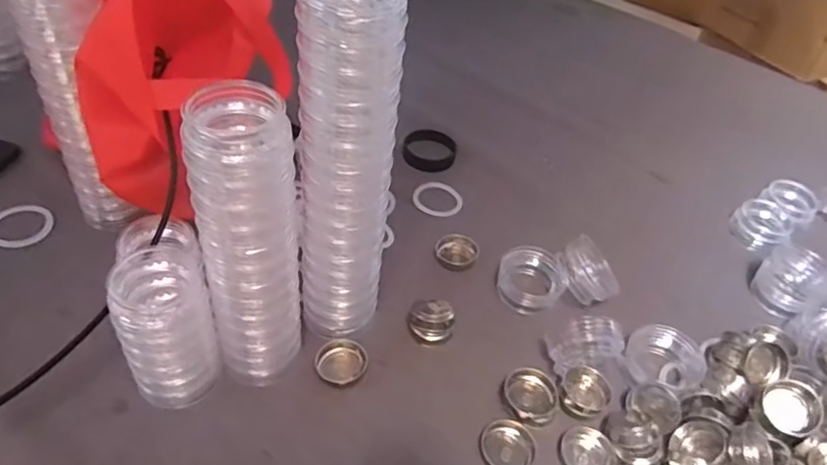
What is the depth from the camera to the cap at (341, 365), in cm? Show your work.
Edge pixels: (314, 362), (367, 362)
Actual size across the line of sight ≈ 4.8 cm
Size in pixels = 367 − 314 = 53 px
Focal length ≈ 590 px
Depth = focal length × actual size / size in pixels = 590 × 4.8 / 53 = 53.4 cm
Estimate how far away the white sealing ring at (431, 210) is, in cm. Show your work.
Edge pixels: (412, 200), (463, 200)
Actual size across the line of sight ≈ 6.2 cm
Size in pixels = 463 − 412 = 51 px
Depth = focal length × actual size / size in pixels = 590 × 6.2 / 51 = 71.7 cm
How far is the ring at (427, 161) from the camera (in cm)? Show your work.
Edge pixels: (401, 150), (457, 150)
Actual size across the line of sight ≈ 7.2 cm
Size in pixels = 457 − 401 = 56 px
Depth = focal length × actual size / size in pixels = 590 × 7.2 / 56 = 75.9 cm
